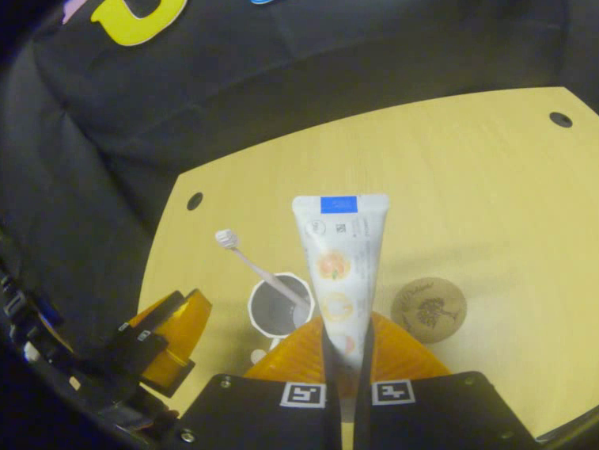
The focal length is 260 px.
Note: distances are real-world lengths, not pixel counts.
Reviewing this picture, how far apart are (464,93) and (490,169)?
0.24 meters

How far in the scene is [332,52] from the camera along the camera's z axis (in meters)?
0.38

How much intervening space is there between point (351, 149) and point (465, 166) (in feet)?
0.66

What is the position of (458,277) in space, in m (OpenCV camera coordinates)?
(0.180, 0.069, 0.252)

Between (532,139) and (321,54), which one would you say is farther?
(321,54)

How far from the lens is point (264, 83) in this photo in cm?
45.9

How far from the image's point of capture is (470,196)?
0.994 ft

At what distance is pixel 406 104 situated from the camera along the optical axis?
45.8 centimetres

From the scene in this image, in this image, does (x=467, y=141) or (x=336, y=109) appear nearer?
(x=467, y=141)

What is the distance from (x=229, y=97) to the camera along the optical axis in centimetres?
49.7

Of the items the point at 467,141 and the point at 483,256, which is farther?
the point at 467,141

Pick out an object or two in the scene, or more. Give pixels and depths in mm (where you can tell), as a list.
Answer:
- toothbrush [258,270]
- coaster [429,308]
- cup [278,308]
- toothpaste [343,266]
- bench [534,219]: 240 mm

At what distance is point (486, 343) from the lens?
198 mm

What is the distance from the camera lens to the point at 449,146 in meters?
0.36

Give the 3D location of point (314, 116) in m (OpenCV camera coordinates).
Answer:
(0.026, -0.268, 0.527)

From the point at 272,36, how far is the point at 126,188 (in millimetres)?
745

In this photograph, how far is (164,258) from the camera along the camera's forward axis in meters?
0.51

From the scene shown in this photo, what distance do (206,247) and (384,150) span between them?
371 millimetres
